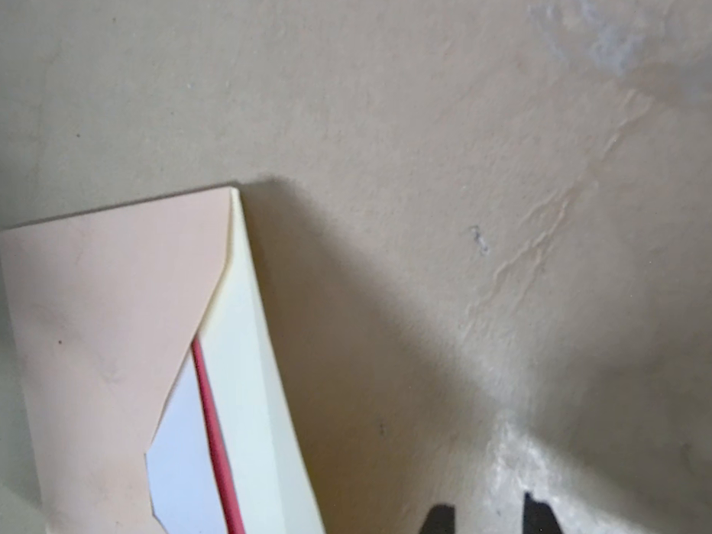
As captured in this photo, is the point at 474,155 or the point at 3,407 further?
the point at 3,407

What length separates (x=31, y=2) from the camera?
196mm

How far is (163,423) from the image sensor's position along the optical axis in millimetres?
181

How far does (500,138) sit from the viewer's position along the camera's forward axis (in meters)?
0.108

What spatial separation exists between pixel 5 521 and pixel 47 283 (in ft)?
0.321

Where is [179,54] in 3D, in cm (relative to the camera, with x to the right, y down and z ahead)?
(-4.7, -5.6, 16.1)

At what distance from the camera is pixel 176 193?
16.8 cm

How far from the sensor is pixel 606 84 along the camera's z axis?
0.306 feet

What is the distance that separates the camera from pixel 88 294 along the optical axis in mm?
195

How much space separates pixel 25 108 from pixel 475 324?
6.73 inches

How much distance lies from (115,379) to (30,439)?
5.7 cm

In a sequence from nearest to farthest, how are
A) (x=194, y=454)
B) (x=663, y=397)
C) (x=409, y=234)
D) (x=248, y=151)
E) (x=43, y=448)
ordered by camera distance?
(x=663, y=397)
(x=409, y=234)
(x=248, y=151)
(x=194, y=454)
(x=43, y=448)

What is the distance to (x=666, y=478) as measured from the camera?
0.095 meters

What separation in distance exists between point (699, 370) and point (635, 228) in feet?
0.096

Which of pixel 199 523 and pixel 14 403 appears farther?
pixel 14 403

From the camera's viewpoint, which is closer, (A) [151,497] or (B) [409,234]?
(B) [409,234]

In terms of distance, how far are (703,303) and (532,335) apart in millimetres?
36

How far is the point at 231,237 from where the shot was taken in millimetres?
157

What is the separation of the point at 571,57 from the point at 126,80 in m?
0.134

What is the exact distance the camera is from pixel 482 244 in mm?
113

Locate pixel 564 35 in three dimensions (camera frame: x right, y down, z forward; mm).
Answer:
(42, -44, 97)

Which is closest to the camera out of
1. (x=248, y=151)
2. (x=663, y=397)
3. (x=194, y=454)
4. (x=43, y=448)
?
(x=663, y=397)

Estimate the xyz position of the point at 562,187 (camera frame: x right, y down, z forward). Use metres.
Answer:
(0.043, -0.016, 0.101)
